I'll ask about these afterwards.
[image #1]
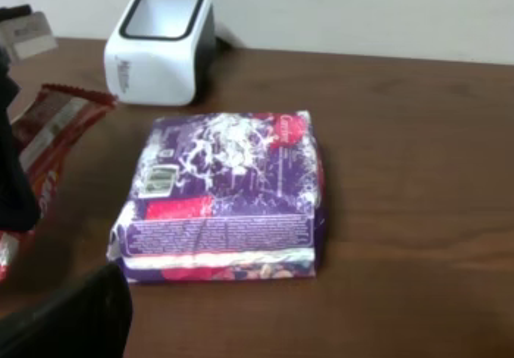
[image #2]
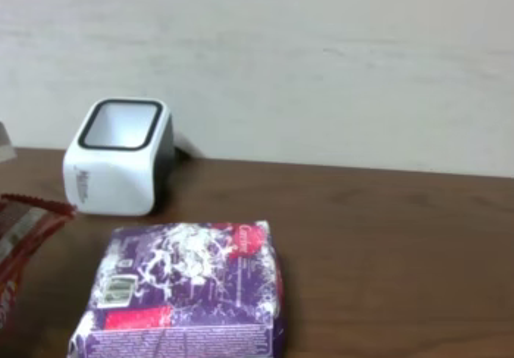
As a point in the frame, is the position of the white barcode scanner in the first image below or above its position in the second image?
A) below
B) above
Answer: B
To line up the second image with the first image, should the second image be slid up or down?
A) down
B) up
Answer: B
